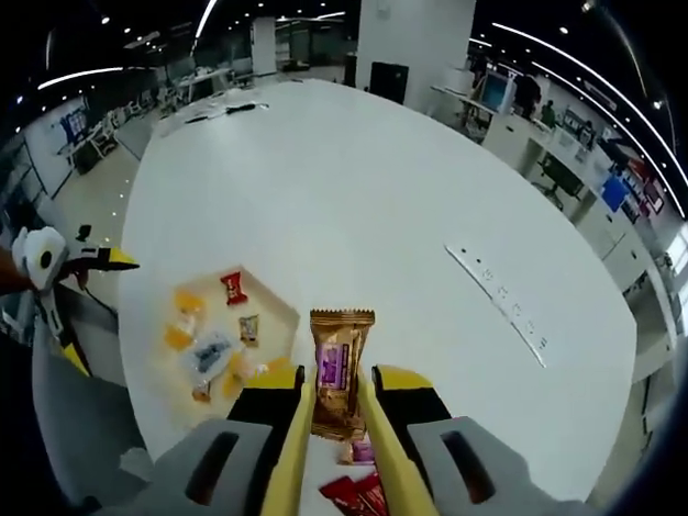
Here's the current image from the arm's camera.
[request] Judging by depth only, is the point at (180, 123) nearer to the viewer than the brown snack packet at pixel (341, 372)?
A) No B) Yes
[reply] A
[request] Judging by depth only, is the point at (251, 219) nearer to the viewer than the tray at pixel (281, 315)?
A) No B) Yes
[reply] A
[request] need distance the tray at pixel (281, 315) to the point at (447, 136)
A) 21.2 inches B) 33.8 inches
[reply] B
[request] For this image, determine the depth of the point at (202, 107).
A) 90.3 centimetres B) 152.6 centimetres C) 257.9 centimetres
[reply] A
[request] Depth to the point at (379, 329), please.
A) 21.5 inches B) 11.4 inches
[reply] B
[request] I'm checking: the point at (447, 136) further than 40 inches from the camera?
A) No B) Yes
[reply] A
